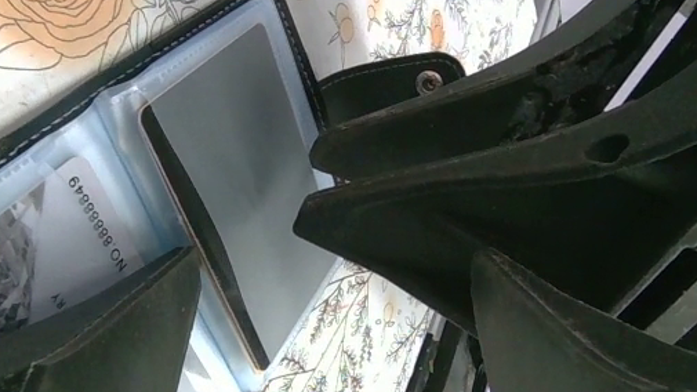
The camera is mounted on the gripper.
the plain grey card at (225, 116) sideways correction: Left: 1.1 inches.
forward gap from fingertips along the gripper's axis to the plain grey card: 1.3 inches.
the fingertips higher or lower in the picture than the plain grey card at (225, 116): Lower.
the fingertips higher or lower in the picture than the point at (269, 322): Higher.
